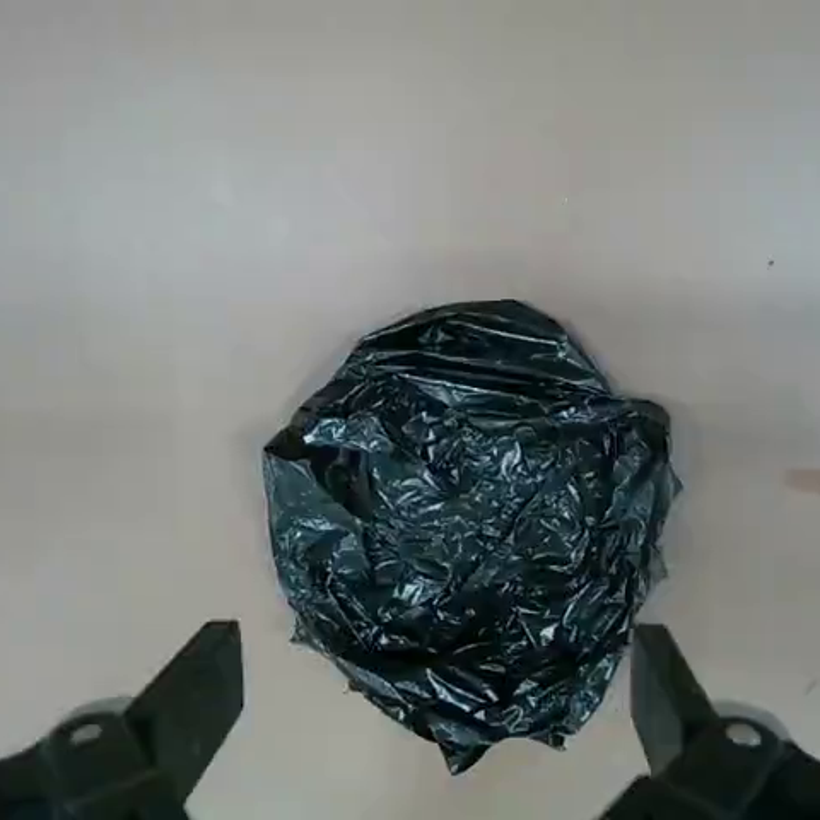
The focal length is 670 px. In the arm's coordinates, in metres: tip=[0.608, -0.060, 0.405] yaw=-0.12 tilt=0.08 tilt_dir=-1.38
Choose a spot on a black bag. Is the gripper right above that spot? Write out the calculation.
Black bag: at (470, 496)
Spot straight below the gripper: (462, 390)
Gap right in the image ≈ 0.006 m
Gap up in the image ≈ -0.093 m
Image right, in the arm's axes = (cos(yaw), sin(yaw)) = (cos(-0.12), sin(-0.12)) = (0.993, -0.120)
Image up, in the arm's axes = (-sin(yaw), cos(yaw)) = (0.120, 0.993)
Move = gap right × image right + gap up × image up = 0.006 × (0.993, -0.120) + (-0.093) × (0.120, 0.993) = (-0.005, -0.093) m
Goal = tip + move = (0.608, -0.060) + (-0.005, -0.093) = (0.603, -0.153) m
Length of the move = √((-0.005)² + (-0.093)²) = 0.093 m
Lined up (within 0.02 m)? 0.093 ≥ 0.02, so no
